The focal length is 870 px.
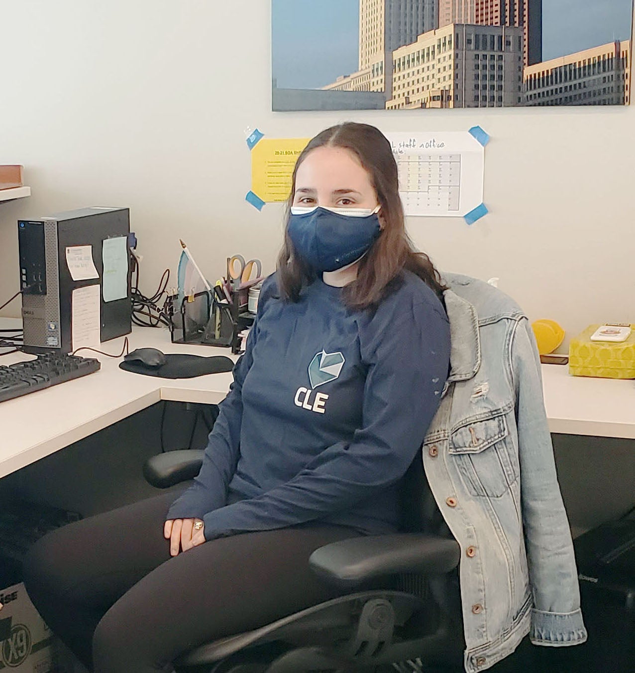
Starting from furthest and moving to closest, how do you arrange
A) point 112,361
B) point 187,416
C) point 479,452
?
1. point 187,416
2. point 112,361
3. point 479,452

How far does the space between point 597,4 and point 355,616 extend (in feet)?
4.74

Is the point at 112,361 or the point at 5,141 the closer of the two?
the point at 112,361

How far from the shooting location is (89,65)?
92.0 inches

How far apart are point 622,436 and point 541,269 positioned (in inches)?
24.9

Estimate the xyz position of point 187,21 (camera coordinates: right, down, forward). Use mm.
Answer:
(-334, -811, 2232)

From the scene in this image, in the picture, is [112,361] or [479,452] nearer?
[479,452]

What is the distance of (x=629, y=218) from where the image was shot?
2.00m

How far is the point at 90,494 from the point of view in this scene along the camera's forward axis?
2.58 metres

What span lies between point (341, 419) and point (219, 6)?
1.30 m

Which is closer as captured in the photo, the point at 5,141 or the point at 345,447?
the point at 345,447

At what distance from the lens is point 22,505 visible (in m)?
2.29

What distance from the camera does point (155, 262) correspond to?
240 centimetres

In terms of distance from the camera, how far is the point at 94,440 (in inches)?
100

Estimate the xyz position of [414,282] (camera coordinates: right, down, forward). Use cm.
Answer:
(16, -9, 143)

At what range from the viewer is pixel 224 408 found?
5.26 feet

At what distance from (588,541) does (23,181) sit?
176cm

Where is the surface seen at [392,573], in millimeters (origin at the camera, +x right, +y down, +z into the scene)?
(101, 319, 1165)

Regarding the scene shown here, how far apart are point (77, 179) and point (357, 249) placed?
123cm

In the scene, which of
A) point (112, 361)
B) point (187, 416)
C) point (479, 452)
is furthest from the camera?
point (187, 416)

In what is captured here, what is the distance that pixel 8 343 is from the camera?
2.13 metres

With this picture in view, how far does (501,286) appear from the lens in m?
2.12

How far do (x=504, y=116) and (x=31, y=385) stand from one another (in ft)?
4.02
